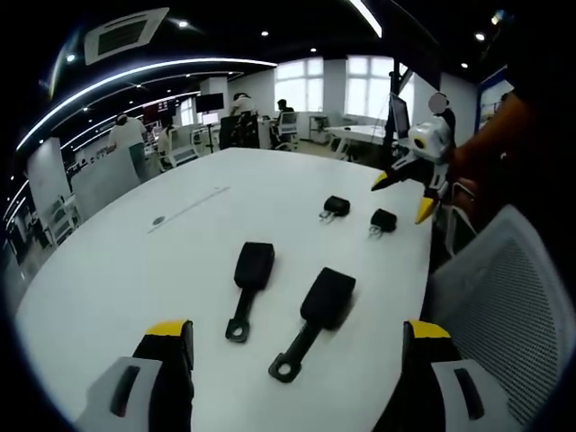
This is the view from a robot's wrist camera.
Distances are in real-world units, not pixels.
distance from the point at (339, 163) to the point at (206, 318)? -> 70.7 cm
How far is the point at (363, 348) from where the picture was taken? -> 18.3 cm
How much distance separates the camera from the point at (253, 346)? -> 19.0 cm
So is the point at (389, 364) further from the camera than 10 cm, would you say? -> Yes
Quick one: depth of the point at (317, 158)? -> 78.7 cm
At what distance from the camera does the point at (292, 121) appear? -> 365.7 cm
